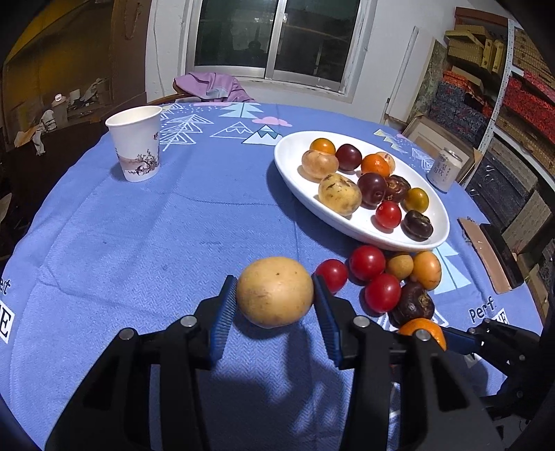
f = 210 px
the spot at (x=289, y=392) depth ... 10.6 centimetres
the spot at (x=156, y=141) depth ... 21.6 centimetres
the spot at (x=173, y=206) depth ... 20.3 centimetres
the spot at (x=270, y=134) depth ... 37.7 centimetres
the spot at (x=109, y=252) depth ... 14.9 centimetres
